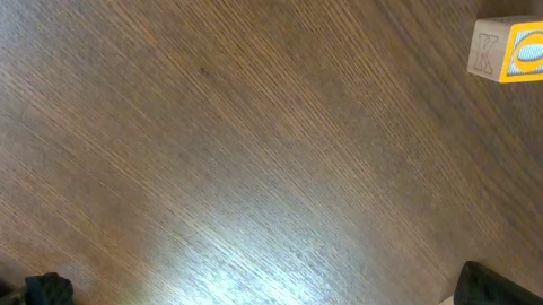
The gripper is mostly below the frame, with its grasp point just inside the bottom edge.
Starting from the current fingertip position, how should the arm move in the gripper frame to reach the block seen at column 518, row 42 in cm?
Answer:
Shift 14 centimetres to the right, 5 centimetres up and 12 centimetres forward.
